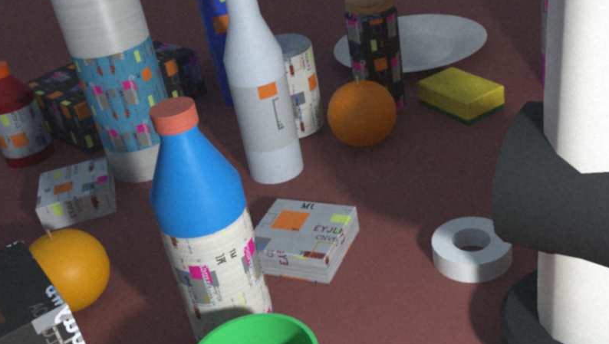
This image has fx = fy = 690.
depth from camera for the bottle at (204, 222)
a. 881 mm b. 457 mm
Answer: b
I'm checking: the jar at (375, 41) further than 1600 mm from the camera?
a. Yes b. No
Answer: b
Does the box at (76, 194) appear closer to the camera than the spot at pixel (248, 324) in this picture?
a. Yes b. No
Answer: b
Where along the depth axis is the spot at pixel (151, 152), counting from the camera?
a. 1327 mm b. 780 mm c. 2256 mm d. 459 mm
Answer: b
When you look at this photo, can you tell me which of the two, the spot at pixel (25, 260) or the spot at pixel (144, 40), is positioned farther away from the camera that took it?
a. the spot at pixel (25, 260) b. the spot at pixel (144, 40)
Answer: b
